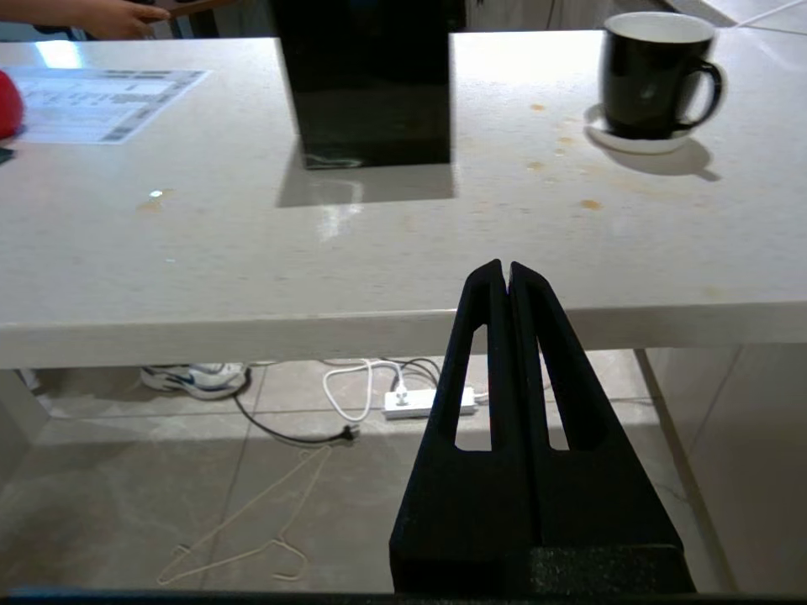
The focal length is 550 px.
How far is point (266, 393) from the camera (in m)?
1.425
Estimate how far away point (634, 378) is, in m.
1.423
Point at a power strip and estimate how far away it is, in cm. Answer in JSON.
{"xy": [414, 408], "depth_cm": 134.8}
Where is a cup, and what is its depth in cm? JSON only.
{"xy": [657, 43], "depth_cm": 43.6}
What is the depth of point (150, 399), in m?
1.423
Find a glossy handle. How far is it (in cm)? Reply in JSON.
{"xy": [706, 68], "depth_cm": 44.3}
